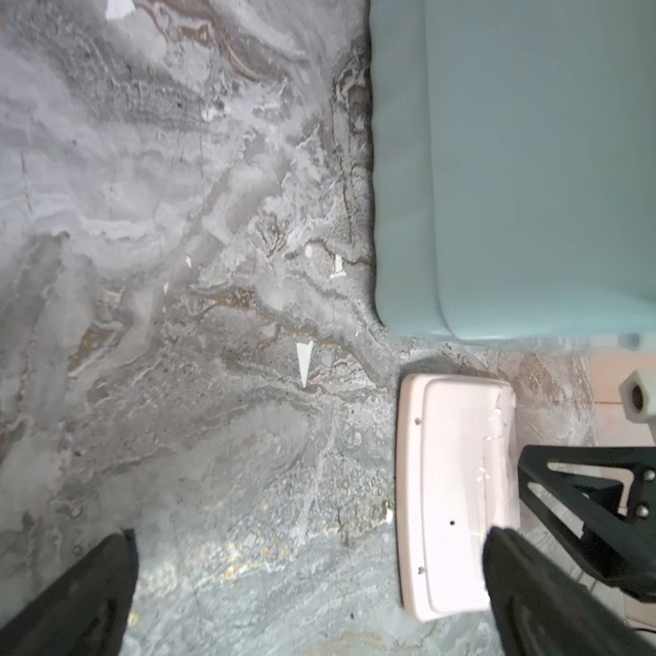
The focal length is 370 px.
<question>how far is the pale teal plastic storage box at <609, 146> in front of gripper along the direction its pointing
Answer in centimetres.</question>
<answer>5.8 centimetres</answer>
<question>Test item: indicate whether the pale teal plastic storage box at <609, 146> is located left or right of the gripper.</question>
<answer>right</answer>
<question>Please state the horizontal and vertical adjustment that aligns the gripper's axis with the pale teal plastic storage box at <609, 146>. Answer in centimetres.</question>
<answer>right: 8.8 centimetres, up: 8.6 centimetres</answer>
